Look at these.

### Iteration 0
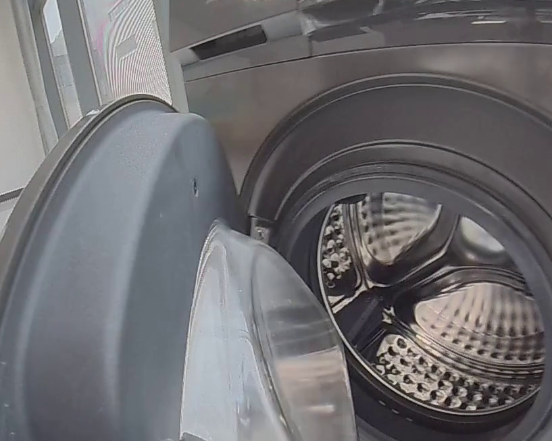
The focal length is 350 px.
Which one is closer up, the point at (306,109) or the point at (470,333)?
the point at (306,109)
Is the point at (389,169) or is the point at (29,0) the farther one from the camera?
the point at (29,0)
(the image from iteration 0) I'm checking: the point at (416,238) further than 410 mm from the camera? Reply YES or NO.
YES
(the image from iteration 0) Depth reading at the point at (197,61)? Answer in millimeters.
approximately 395 mm

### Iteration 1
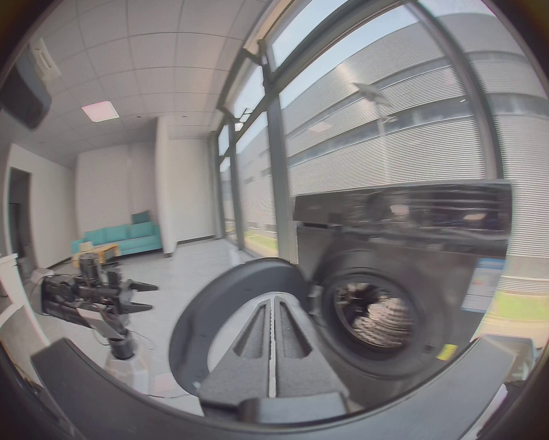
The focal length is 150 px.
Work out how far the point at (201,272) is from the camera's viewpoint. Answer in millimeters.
approximately 2015 mm
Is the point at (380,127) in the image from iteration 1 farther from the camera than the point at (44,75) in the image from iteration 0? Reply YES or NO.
NO
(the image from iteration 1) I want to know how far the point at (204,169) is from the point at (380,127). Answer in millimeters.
approximately 4293 mm

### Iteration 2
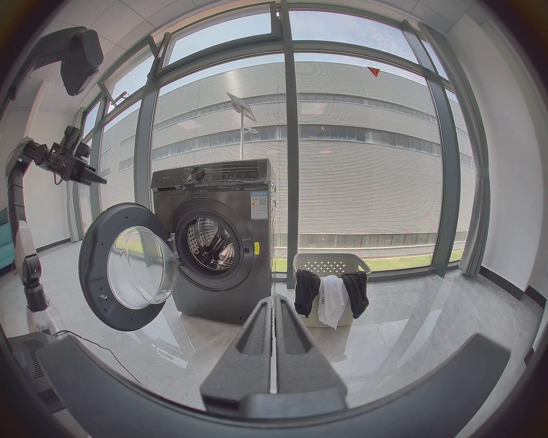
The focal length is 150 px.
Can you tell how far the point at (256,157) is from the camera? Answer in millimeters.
approximately 1078 mm

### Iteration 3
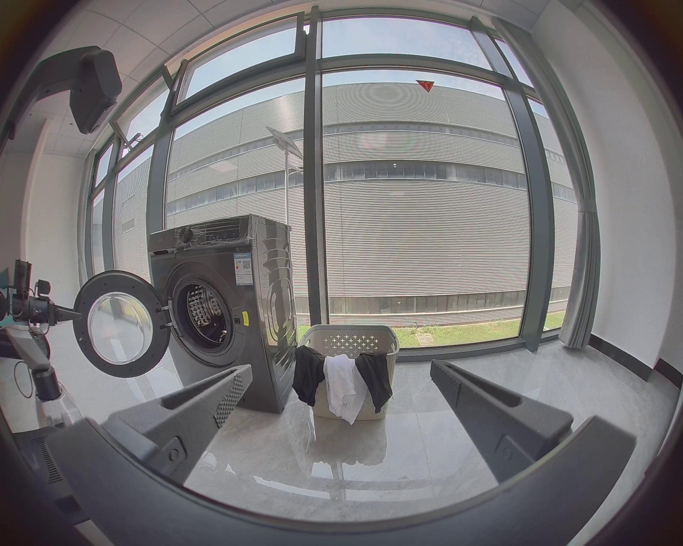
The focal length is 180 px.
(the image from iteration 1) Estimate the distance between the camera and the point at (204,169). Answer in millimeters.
approximately 3957 mm
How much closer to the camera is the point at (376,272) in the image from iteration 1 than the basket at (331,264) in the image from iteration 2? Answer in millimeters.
544 mm
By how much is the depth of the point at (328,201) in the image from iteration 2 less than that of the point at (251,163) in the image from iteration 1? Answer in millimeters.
1087 mm
